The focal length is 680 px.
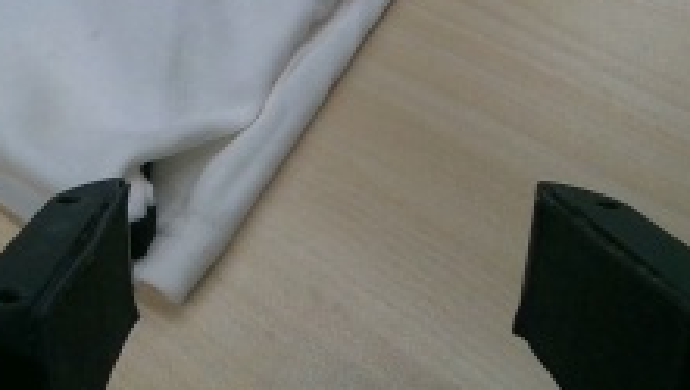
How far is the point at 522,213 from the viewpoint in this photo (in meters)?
0.16

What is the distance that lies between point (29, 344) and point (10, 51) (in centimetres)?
15.0

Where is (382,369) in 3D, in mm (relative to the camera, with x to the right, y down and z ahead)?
(7, 35, 139)

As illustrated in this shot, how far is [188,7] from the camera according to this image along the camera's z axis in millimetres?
194

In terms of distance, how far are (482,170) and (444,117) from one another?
0.059 ft

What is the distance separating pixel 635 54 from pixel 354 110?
0.251 ft

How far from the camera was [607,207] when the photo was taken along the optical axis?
0.304ft

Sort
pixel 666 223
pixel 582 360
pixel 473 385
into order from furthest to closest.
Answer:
1. pixel 666 223
2. pixel 473 385
3. pixel 582 360

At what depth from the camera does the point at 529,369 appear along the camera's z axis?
0.14 meters

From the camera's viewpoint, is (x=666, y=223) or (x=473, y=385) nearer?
(x=473, y=385)

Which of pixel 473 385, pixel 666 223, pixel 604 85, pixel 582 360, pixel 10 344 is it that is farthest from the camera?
pixel 604 85

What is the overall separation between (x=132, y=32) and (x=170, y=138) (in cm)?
5.0

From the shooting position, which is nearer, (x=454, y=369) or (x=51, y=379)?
(x=51, y=379)

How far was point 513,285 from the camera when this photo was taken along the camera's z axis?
0.493 ft

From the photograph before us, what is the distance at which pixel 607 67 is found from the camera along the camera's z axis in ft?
0.61

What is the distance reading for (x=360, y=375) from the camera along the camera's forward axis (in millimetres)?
138

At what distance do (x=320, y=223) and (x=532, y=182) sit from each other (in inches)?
2.00

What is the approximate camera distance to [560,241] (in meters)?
0.09

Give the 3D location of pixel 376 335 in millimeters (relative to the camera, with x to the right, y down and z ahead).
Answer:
(6, 29, 143)

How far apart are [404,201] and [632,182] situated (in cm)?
5.3

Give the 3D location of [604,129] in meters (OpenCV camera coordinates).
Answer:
(0.063, -0.016, 0.174)

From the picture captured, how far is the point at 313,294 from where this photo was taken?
0.15m

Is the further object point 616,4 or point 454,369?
point 616,4
